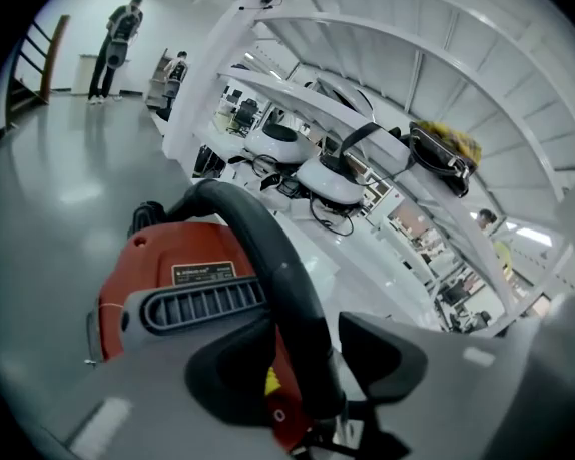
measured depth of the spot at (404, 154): 0.328 m.
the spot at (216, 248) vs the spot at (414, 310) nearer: The spot at (216, 248).
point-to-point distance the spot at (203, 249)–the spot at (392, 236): 1.154 m.
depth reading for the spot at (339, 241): 0.548 m.
